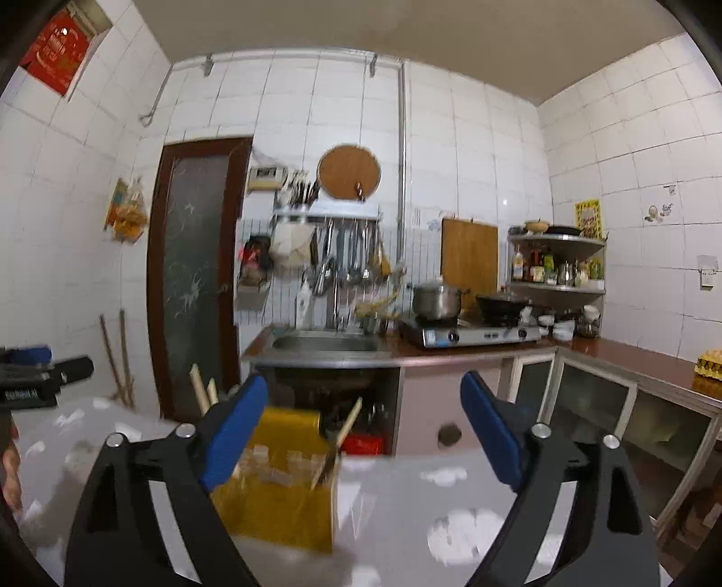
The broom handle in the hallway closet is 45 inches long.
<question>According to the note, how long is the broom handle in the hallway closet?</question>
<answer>45 inches</answer>
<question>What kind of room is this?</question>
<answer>A kitchen</answer>
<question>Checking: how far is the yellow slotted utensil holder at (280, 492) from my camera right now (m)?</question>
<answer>0.22 metres</answer>
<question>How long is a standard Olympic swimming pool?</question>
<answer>A standard Olympic swimming pool is 50 metres long.</answer>
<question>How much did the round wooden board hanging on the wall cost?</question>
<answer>The photo can't show what the round wooden board cost.</answer>
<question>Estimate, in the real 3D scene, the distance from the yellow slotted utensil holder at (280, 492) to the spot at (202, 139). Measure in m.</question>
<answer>1.87 metres</answer>
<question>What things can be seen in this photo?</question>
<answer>There is a sink, a stove with a pot and a pan on it, wooden boards, hanging utensils, shelves with bottles, a door, glass-fronted cabinets and a yellow holder.</answer>
